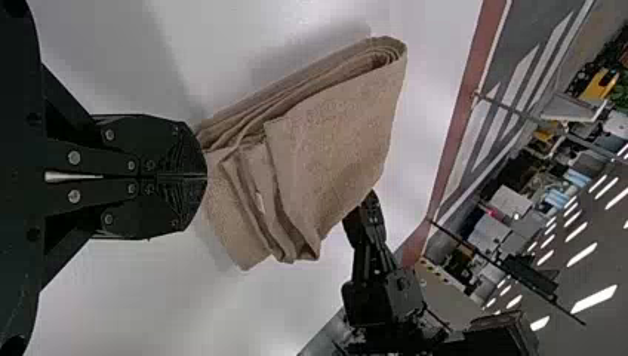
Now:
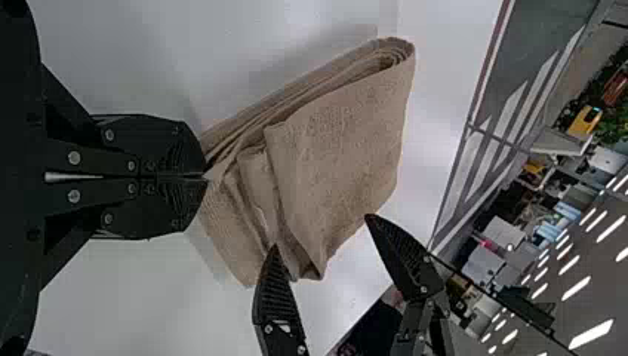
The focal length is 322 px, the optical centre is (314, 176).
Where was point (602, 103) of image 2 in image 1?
[619, 65]
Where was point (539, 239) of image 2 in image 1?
[547, 207]
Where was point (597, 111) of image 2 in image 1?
[613, 74]
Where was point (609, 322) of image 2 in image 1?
[612, 287]
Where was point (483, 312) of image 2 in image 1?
[489, 278]
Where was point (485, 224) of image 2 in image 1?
[491, 193]
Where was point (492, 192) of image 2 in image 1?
[500, 160]
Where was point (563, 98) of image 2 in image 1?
[578, 61]
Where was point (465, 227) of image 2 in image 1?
[472, 196]
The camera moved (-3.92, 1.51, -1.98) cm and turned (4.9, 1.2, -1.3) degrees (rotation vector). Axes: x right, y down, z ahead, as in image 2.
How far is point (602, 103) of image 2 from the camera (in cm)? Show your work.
Same point in image 1: (619, 65)
Lens distortion: small
With the camera's turn undone = (619, 65) rotated by (-4.9, -1.2, 1.3) degrees = (601, 103)
Disparity in x = 601 - 602 = -1 px, too small to triangulate
Depth by eye ≈ 768.6 cm
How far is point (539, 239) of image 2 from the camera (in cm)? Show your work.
Same point in image 1: (547, 207)
Lens distortion: small
With the camera's turn undone = (547, 207) rotated by (-4.9, -1.2, 1.3) degrees = (539, 240)
Disparity in y = 240 - 239 = 1 px, too small to triangulate
Depth by eye ≈ 843.9 cm
